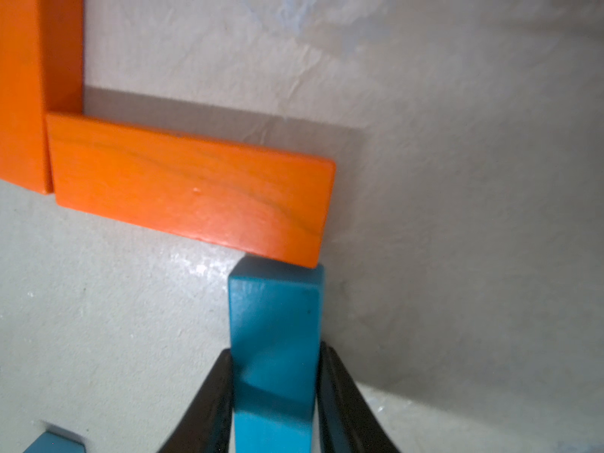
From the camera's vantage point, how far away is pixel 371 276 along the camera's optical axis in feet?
0.286

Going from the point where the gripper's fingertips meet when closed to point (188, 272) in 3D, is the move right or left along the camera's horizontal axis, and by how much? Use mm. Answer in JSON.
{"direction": "left", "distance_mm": 35}

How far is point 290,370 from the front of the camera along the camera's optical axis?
0.081 meters

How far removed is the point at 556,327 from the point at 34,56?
0.170 m

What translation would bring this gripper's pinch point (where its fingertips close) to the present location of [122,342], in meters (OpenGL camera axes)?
(-0.073, 0.001, -0.013)

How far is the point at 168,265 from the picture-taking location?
9.4 centimetres

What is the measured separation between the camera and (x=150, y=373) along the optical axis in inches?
4.38

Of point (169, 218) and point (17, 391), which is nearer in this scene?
point (169, 218)

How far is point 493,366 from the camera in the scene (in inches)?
3.58

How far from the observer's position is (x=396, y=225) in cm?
8.1

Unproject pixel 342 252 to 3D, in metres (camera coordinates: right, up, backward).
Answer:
(0.013, -0.008, -0.086)

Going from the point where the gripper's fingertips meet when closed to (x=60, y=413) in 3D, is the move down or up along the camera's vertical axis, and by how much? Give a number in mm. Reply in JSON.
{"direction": "down", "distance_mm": 47}

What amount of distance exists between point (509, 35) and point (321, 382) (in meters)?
0.104

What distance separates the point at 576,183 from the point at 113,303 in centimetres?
16.1

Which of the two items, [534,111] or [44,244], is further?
[44,244]

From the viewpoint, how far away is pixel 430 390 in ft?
0.316

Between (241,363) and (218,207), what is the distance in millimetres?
48

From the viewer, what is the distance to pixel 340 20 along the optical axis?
0.068 metres

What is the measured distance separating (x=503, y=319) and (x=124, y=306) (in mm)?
140

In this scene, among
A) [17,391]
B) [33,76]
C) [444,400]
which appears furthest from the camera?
[17,391]

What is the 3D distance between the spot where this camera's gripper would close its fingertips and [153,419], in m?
0.080

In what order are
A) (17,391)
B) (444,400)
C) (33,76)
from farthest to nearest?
1. (17,391)
2. (444,400)
3. (33,76)

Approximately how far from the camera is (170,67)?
0.074m

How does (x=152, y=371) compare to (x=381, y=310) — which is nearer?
(x=381, y=310)

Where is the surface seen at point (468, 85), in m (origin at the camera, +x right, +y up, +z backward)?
(0.042, 0.034, -0.070)

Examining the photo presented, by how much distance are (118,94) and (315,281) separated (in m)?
0.085

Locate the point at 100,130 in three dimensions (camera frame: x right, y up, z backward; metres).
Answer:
(-0.058, 0.026, -0.068)
